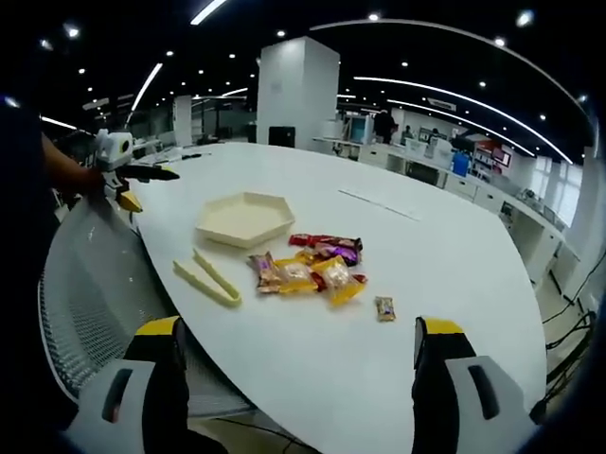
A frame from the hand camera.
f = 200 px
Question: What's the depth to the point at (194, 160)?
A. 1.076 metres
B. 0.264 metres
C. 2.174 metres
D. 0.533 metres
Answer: A

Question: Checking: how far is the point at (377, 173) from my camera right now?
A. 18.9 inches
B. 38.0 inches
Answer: B

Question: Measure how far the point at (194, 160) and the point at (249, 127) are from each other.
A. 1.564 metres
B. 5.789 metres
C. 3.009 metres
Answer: C

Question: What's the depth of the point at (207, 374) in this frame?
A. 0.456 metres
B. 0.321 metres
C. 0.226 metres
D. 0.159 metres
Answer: D

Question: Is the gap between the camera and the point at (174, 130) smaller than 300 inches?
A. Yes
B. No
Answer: A

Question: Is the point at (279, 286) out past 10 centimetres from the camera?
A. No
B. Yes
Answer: B

